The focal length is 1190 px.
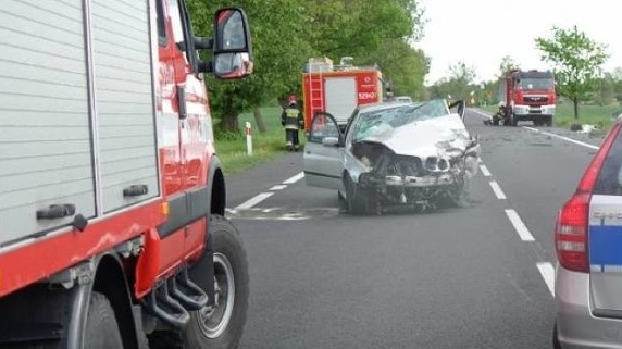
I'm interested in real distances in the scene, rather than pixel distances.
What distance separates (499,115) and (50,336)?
61837mm

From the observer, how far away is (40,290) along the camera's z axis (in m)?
3.78

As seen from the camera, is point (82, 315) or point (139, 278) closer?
point (82, 315)

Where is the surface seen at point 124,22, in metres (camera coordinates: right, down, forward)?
(-0.73, -0.60, 4.74)

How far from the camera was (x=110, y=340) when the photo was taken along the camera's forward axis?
4.13 metres

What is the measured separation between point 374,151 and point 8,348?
11.9 metres

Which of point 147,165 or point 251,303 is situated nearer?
point 147,165

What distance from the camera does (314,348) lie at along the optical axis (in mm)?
7140

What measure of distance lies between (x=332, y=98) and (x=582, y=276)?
32.1 metres

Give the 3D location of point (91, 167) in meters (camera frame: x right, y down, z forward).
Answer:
(-0.74, -0.02, 4.07)

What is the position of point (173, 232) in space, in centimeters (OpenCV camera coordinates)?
(-63, 27, 551)

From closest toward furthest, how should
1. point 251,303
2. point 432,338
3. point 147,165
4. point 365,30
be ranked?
point 147,165 → point 432,338 → point 251,303 → point 365,30

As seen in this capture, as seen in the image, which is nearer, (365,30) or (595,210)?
(595,210)

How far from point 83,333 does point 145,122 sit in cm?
143

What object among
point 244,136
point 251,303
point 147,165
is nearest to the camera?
point 147,165

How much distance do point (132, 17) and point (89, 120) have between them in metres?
0.87

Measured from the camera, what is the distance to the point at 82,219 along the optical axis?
383cm

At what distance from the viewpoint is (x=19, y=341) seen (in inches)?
144

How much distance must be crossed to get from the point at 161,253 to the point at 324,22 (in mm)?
41607

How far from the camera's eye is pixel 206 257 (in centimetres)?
650

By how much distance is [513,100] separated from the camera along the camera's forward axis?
2331 inches

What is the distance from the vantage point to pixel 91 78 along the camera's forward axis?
414 cm

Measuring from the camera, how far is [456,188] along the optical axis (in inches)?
622
